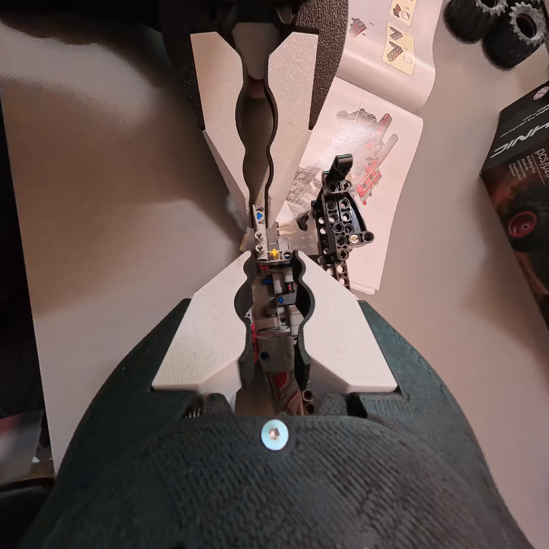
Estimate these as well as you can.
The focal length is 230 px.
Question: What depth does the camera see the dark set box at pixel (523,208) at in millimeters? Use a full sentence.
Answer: From the lens, the dark set box at pixel (523,208) is about 228mm away.

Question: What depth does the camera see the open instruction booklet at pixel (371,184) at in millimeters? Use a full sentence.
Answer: From the lens, the open instruction booklet at pixel (371,184) is about 221mm away.

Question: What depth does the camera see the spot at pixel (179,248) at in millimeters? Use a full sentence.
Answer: From the lens, the spot at pixel (179,248) is about 184mm away.

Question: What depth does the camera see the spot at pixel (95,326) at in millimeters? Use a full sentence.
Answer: From the lens, the spot at pixel (95,326) is about 167mm away.

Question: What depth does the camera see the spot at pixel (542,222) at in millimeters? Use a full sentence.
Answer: From the lens, the spot at pixel (542,222) is about 218mm away.

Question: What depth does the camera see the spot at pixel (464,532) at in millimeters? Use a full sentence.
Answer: From the lens, the spot at pixel (464,532) is about 38mm away.

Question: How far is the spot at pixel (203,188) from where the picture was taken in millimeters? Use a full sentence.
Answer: The distance between the camera and the spot at pixel (203,188) comes out to 192mm.

